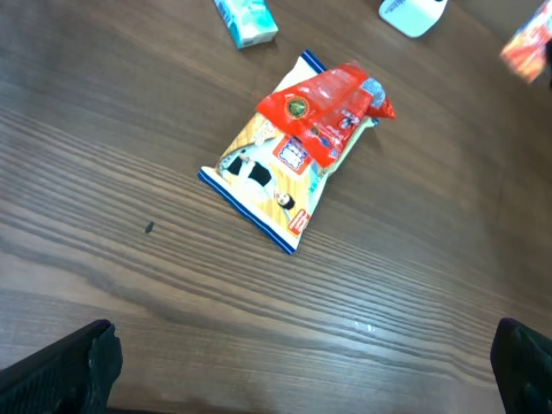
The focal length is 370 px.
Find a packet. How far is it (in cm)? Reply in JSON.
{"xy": [266, 176], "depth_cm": 41.0}
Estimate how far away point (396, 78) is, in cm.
57.9
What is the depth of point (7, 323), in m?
0.317
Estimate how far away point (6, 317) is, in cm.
31.7
